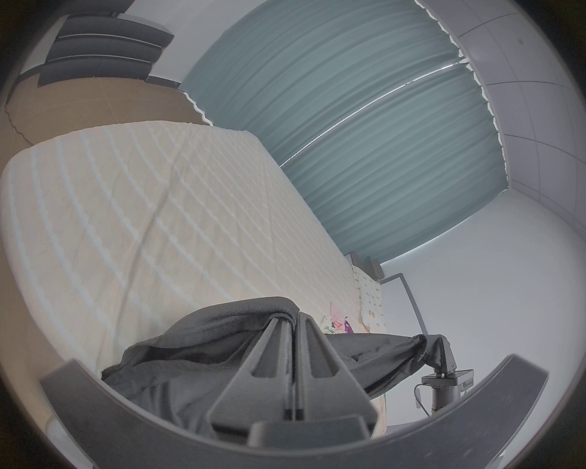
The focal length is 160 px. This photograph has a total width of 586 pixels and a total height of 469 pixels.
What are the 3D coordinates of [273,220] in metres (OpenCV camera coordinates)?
(-0.088, -0.067, 0.752)

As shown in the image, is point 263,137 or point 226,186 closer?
point 226,186

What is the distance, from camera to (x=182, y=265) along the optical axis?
12.38 inches

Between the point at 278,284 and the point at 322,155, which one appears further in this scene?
the point at 322,155

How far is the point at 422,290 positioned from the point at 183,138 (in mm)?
2092

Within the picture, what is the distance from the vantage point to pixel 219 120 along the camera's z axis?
1.42 m

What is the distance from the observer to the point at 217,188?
0.53 metres

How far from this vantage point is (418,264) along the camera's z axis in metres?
1.50

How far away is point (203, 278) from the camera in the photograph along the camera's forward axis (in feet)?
1.12

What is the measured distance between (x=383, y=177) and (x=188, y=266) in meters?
1.72

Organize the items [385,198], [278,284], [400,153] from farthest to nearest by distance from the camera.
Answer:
[385,198]
[400,153]
[278,284]

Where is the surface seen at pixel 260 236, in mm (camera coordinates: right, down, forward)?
(-124, 7, 610)

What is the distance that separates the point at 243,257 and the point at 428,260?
1.94 meters

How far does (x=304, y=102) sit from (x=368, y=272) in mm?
2038

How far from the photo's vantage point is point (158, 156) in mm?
364

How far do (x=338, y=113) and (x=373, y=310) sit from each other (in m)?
1.76

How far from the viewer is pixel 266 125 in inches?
54.57

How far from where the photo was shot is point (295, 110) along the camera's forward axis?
4.170ft

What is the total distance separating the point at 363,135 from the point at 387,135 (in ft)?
0.79

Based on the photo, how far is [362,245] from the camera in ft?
6.13

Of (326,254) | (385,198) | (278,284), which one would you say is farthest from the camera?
(385,198)

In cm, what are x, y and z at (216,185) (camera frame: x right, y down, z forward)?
(-27.7, -18.0, 53.5)
